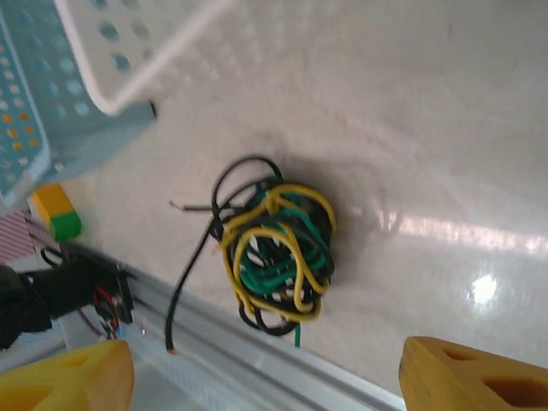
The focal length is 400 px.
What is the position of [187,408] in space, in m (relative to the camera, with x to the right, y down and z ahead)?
(-0.095, 0.222, 0.423)

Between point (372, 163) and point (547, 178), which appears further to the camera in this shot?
point (372, 163)

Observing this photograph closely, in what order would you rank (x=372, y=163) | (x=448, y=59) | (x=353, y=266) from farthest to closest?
(x=353, y=266) > (x=372, y=163) > (x=448, y=59)

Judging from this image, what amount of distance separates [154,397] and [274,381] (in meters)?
0.282

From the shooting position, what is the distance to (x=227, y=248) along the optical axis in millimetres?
202

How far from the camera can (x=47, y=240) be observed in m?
0.648

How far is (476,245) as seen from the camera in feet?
0.519

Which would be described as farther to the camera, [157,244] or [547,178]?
[157,244]

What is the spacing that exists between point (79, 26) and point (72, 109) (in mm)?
94

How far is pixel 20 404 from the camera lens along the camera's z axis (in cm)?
7.0

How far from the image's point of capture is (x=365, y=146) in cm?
18.0

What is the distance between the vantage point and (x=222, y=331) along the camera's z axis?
1.047 feet

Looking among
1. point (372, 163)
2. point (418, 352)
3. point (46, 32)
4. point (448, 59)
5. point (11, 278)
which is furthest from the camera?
point (11, 278)

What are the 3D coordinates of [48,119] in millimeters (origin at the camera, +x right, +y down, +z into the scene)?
(-137, -53, 234)

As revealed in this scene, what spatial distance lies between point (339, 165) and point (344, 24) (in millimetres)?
62

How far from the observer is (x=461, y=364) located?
0.246 feet

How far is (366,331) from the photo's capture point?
0.212m

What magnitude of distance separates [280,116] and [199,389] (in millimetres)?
300

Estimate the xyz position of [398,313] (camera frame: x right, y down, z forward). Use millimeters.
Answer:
(61, 52, 193)

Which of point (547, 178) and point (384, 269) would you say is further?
point (384, 269)

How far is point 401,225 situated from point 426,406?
10.7cm

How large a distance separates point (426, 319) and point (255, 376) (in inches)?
6.60

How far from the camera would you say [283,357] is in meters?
0.272
